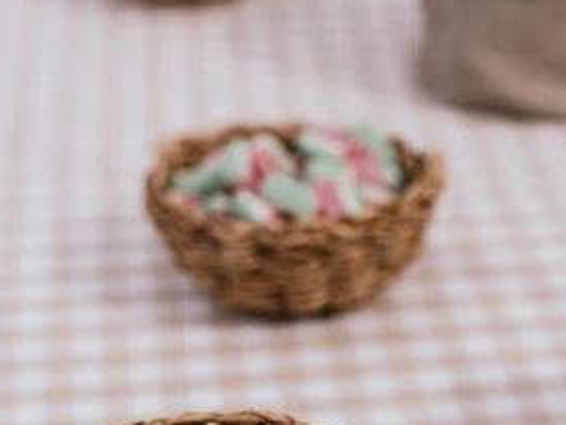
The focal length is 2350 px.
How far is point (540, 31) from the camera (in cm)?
126.0
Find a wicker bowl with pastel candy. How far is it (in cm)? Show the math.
Position in the image: (294, 214)
Edge pixels: (150, 214), (431, 214)
Size in the image = 431 - 150 = 281 px
Actual size ≈ 12.8 cm
Depth = focal length * actual size / size in the image = 2350 * 12.8 / 281 = 107.0 cm
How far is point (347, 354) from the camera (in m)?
1.071
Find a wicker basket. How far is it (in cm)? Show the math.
Position in the image: (294, 247)
Edge pixels: (160, 233), (421, 245)
Size in the image = sqrt((421 - 160)^2 + (245 - 233)^2) = 261 px
Actual size ≈ 11.7 cm
Depth = focal length * actual size / size in the image = 2350 * 11.7 / 261 = 105.3 cm
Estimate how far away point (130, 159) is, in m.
1.248
